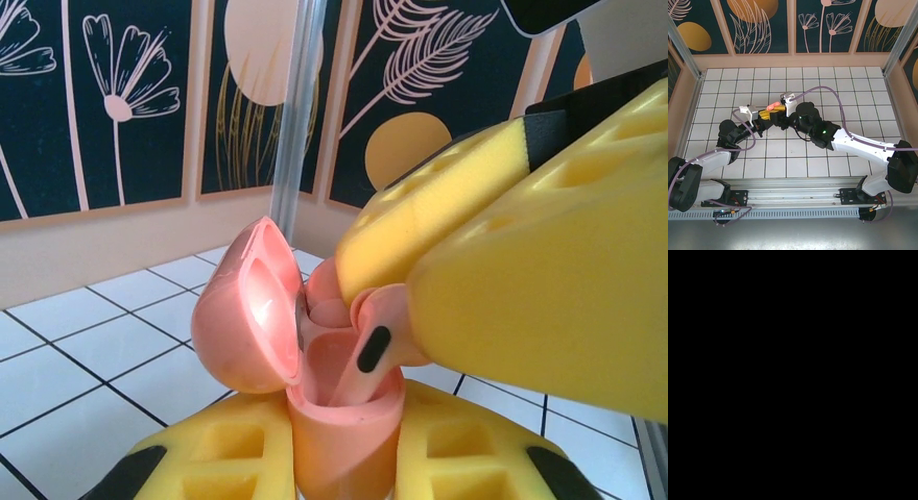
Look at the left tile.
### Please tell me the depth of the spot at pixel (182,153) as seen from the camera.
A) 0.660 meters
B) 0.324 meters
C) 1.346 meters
A

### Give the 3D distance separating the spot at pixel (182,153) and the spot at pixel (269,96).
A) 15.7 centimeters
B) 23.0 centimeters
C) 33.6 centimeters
B

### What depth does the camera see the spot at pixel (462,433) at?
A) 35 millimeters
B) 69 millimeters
B

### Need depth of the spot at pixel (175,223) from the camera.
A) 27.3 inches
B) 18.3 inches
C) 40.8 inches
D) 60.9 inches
A

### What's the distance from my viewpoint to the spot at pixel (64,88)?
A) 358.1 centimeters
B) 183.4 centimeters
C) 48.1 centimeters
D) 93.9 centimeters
C

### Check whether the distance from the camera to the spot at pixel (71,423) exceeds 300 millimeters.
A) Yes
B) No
A

